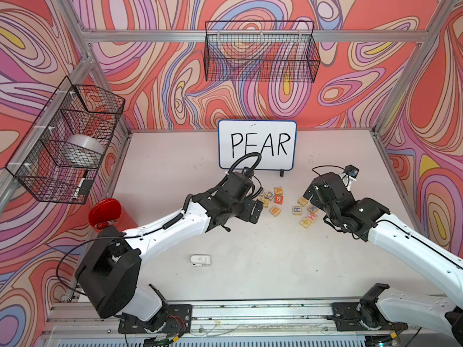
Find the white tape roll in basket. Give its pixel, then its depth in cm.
(90, 151), 71.4 cm
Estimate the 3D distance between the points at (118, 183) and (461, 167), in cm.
118.2
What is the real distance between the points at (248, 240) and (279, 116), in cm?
59.0
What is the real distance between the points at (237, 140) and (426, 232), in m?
0.77
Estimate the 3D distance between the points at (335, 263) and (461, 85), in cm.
66.7
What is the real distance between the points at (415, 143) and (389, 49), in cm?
36.7
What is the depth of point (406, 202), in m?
1.04
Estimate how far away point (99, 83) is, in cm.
103.4
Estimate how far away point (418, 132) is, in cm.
98.4
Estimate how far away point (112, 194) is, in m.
1.02
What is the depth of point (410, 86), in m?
1.04
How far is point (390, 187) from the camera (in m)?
1.04
